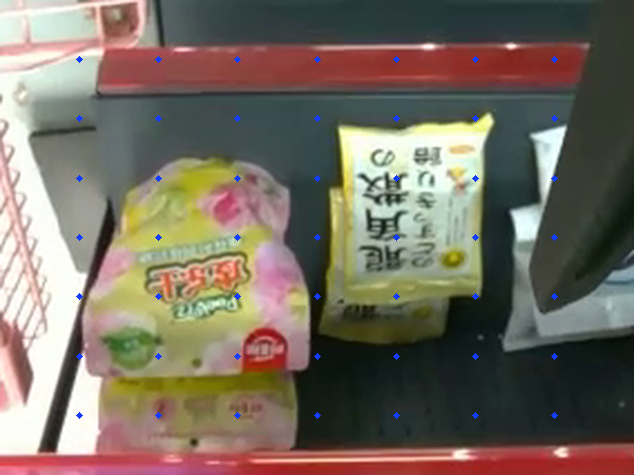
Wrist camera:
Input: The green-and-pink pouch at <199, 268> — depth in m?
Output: 0.581 m.
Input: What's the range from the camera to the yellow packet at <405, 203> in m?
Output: 0.665 m.
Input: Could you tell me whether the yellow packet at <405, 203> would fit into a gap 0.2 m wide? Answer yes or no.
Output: Yes.
